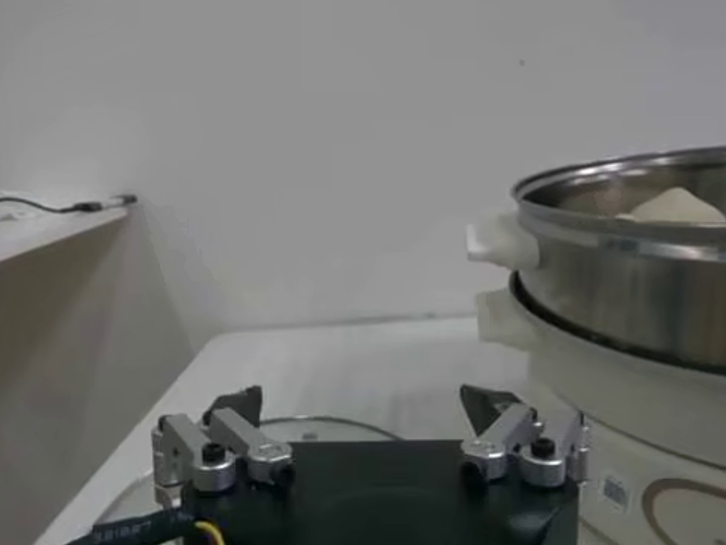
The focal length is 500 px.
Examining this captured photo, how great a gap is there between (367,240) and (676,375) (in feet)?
1.579

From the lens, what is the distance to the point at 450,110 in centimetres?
64.2

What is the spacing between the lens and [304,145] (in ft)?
2.199

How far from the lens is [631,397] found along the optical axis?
0.281 m

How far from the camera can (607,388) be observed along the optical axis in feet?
0.960

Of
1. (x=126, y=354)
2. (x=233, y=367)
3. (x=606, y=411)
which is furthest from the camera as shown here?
(x=126, y=354)

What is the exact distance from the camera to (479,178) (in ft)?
2.176

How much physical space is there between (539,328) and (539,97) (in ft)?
1.325

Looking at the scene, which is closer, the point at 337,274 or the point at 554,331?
the point at 554,331

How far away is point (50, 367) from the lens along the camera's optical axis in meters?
0.805

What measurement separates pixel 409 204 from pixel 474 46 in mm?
210

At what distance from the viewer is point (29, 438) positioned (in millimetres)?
852

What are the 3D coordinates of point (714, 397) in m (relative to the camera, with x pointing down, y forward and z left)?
(0.061, 0.248, -0.171)

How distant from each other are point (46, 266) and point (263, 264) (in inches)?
14.04

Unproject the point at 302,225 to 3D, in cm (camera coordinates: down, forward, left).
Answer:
(-6.6, 70.2, 8.7)

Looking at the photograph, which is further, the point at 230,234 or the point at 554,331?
the point at 230,234

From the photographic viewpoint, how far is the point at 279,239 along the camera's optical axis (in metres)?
0.711

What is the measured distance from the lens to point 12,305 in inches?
30.66

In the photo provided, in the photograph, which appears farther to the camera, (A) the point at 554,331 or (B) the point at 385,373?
(B) the point at 385,373

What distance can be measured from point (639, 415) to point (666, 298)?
0.074 m

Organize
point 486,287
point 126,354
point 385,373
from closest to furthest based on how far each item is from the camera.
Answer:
point 385,373
point 486,287
point 126,354

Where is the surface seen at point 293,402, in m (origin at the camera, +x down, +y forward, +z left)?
(0.143, 0.541, 0.077)

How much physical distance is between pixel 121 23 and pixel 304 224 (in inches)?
14.22
